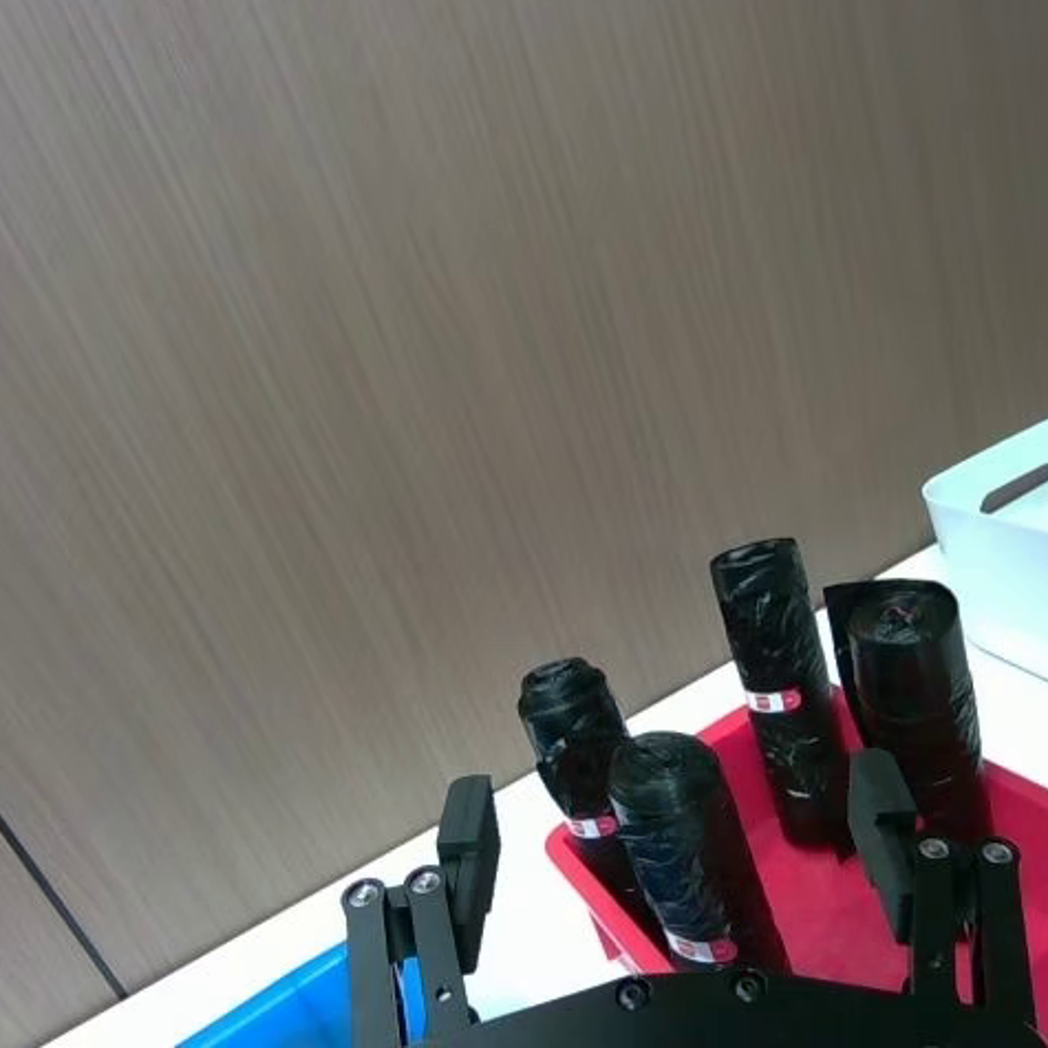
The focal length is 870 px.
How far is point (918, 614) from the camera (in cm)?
34.4
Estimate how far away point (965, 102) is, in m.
0.68
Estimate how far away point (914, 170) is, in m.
0.67
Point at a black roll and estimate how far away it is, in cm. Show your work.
Location: (680, 826)
Edge pixels: (638, 879), (746, 841)
Span in pixels = √((746 - 638)² + (879 - 841)²) = 114 px
True span ≈ 4.1 cm
Distance from the camera = focal length × true span / span in pixels = 870 × 4.1 / 114 = 31.3 cm
